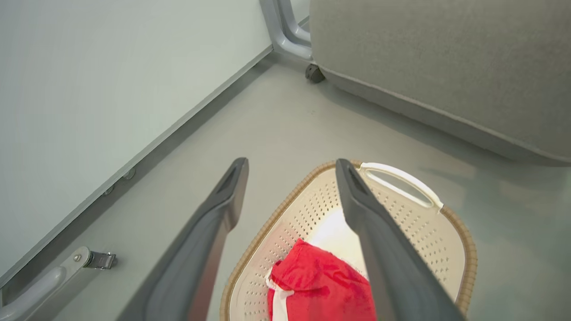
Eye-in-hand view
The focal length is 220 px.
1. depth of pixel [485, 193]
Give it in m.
0.407 metres
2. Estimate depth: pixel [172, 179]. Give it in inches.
23.0 inches
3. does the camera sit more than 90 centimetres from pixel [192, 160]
no
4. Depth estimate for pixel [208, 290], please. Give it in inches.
2.6 inches
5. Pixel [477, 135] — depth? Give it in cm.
38.3 centimetres
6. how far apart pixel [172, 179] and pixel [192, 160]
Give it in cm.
7.1 centimetres
